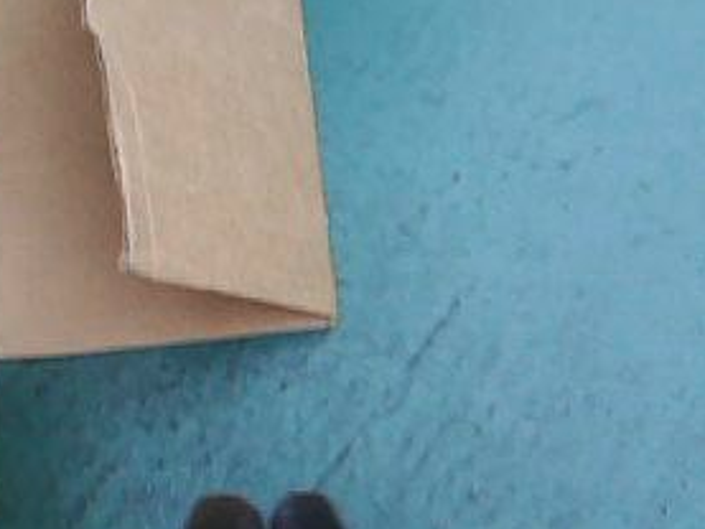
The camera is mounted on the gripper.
Say the depth of the point at (x=683, y=464). In centimetres, please. Roughly is fine. Digits only. 36
Say the depth of the point at (x=237, y=75). In centimetres, please. Roughly is fine. Digits only. 34
Say the depth of the point at (x=456, y=87). In centimetres, please. Roughly is fine. Digits only. 38
Say the depth of the point at (x=383, y=108). In centimetres, please. Roughly is fine. Digits only. 38
Say the depth of the point at (x=278, y=392). In centimetres, please. Roughly is fine. Digits only. 36
